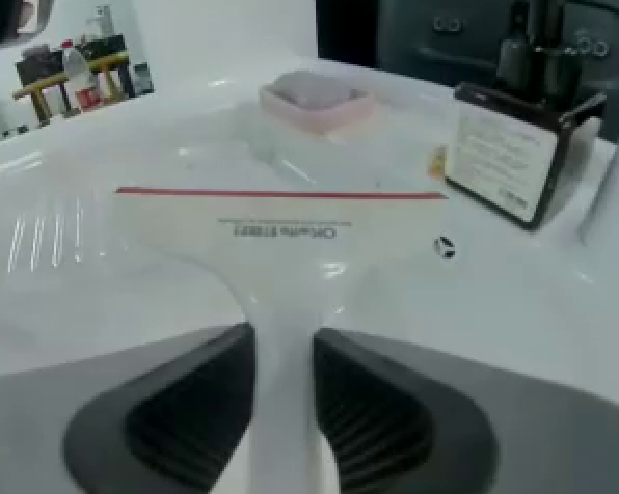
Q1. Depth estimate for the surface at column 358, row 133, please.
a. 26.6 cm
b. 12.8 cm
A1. a.

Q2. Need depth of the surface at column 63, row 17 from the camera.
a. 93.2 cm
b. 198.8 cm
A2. b.

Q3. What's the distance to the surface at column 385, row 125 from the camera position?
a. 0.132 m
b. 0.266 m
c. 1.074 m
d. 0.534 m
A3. b.

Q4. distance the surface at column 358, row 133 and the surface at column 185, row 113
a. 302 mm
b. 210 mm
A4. b.

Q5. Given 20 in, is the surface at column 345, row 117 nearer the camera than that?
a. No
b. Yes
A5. b.

